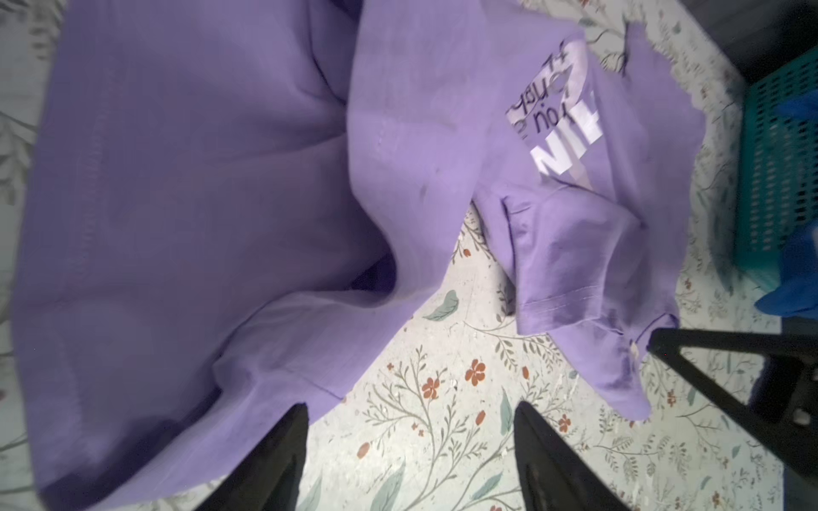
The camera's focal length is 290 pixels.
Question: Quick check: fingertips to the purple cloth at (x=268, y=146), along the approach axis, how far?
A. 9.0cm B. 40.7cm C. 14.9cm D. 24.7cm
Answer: A. 9.0cm

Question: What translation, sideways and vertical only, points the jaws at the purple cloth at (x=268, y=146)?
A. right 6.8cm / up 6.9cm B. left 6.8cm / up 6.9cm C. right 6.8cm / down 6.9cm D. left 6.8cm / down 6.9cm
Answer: B. left 6.8cm / up 6.9cm

